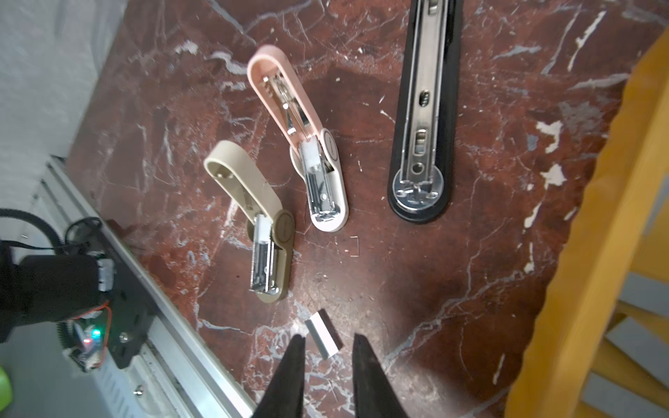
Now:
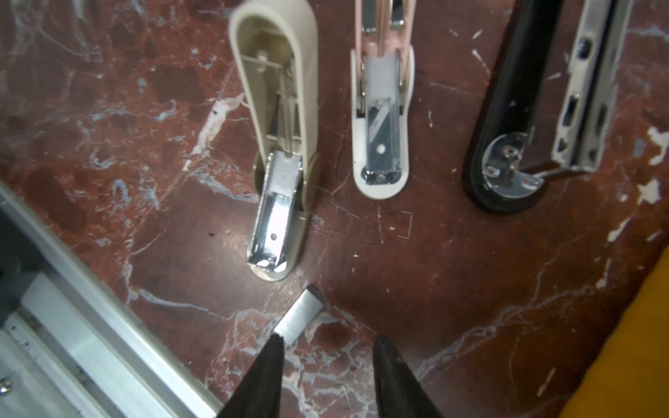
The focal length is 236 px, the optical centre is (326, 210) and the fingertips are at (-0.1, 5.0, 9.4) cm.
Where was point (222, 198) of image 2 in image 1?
[242, 251]
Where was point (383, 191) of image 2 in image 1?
[331, 225]
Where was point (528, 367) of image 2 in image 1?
[478, 355]
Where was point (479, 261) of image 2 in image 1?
[415, 265]
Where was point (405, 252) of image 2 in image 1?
[358, 267]
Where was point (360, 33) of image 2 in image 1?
[287, 135]
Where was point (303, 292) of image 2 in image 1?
[294, 308]
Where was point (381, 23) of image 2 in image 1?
[300, 125]
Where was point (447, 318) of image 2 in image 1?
[399, 317]
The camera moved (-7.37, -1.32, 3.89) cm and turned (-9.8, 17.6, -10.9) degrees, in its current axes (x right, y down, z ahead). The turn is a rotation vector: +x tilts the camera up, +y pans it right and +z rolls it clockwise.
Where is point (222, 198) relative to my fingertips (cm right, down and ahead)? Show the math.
Same point in image 1: (242, 251)
Lens distortion: small
Without the rotation = (242, 251) rotated by (9.8, -17.6, 10.9) degrees = (145, 187)
Shift in x = 145 - 222 = -77 px
Pixels from centre = 145 - 326 = -181 px
Depth = (focal length · move right - pixels from centre · move ahead) / shift = (236 · (-7.37) - (-181) · 3.89) / (-77) = (-1739.32 - (-704.09)) / (-77) = -1035.23 / (-77) = 13.4 cm
Right of the camera = (x - centre x) · depth / focal length = (222 - 326) · 13.4 / 236 = -5.9 cm
Down from the camera = (y - centre y) · depth / focal length = (198 - 210) · 13.4 / 236 = -0.7 cm
From the fingertips = (right, down, depth) - fingertips = (-5.9, -0.7, 13.4) - (-0.1, 5.0, 9.4) = (-5.8, -5.7, 4.0) cm
Between the fingers? no
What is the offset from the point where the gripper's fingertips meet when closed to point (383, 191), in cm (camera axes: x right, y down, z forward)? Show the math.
Same point in image 1: (331, 225)
Lens distortion: small
Without the rotation = (331, 225) rotated by (9.8, -17.6, 10.9) degrees = (258, 178)
Shift in x = 258 - 383 = -125 px
Pixels from centre = 258 - 326 = -68 px
Depth = (focal length · move right - pixels from centre · move ahead) / shift = (236 · (-7.37) - (-68) · 3.89) / (-125) = (-1739.32 - (-264.52)) / (-125) = -1474.8 / (-125) = 11.8 cm
Right of the camera = (x - centre x) · depth / focal length = (383 - 326) · 11.8 / 236 = 2.9 cm
Down from the camera = (y - centre y) · depth / focal length = (191 - 210) · 11.8 / 236 = -1.0 cm
From the fingertips = (right, down, depth) - fingertips = (2.9, -1.0, 11.8) - (-0.1, 5.0, 9.4) = (3.0, -6.0, 2.4) cm
Between the fingers? no
